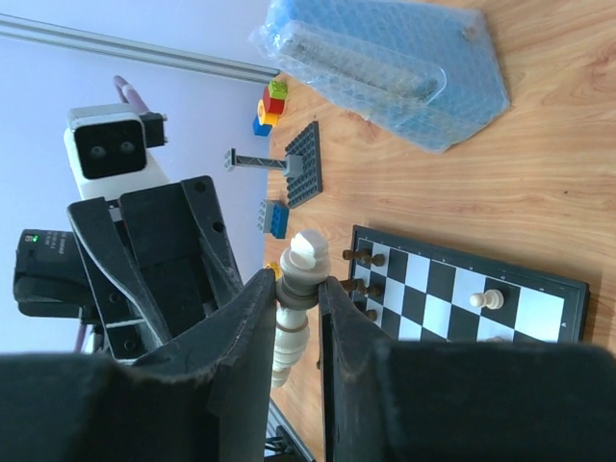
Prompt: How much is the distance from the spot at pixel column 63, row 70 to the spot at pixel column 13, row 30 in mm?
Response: Approx. 96 millimetres.

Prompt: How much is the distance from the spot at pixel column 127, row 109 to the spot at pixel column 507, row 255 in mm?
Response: Approx. 324 millimetres.

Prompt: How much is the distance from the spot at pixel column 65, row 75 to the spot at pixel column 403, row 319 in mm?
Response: Approx. 789 millimetres.

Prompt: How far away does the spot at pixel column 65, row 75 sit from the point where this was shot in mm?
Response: Approx. 809 millimetres.

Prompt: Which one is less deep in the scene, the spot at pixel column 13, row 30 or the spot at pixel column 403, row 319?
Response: The spot at pixel column 403, row 319.

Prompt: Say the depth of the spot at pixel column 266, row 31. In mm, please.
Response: Approx. 309 millimetres.

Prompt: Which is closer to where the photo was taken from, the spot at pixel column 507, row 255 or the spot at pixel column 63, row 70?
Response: The spot at pixel column 507, row 255.

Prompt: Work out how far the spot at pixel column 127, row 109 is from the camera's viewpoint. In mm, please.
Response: Approx. 268 millimetres.

